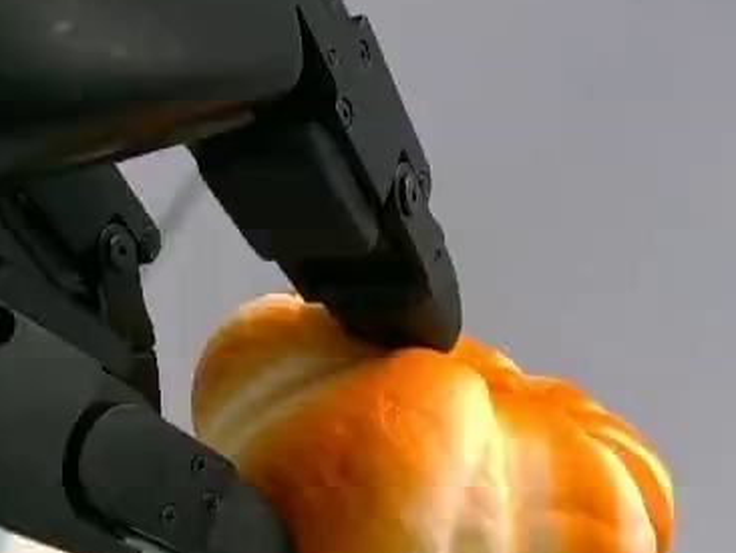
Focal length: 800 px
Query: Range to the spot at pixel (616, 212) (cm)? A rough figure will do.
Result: About 38cm.
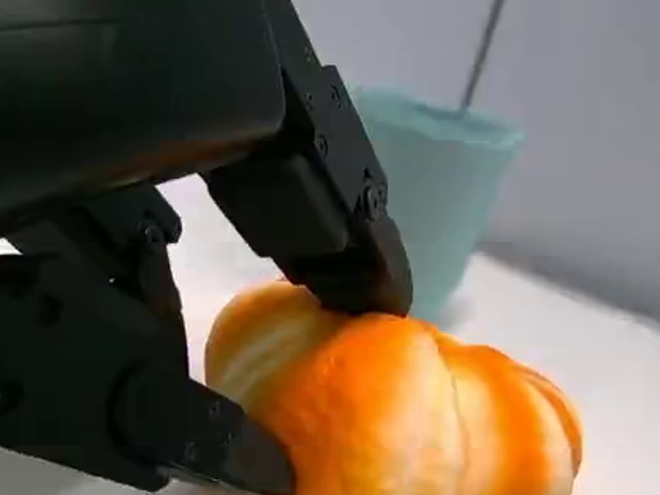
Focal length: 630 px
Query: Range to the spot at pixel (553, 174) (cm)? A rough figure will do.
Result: About 46cm.
